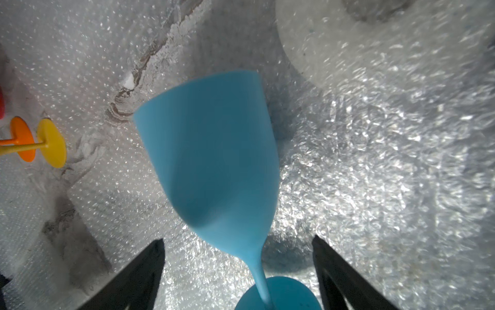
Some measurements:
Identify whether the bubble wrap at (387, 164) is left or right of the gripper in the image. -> To bring the tool in line with the bubble wrap at (387, 164), nudge it right.
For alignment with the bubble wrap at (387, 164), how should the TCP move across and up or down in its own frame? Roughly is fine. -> In gripper coordinates, pointing the fingers straight at the bubble wrap at (387, 164) calls for a shift of 4 inches to the right and 1 inch up.
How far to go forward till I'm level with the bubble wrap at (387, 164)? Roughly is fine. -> In the pointing direction, the distance still to close between the jaws and the bubble wrap at (387, 164) is 2 inches.
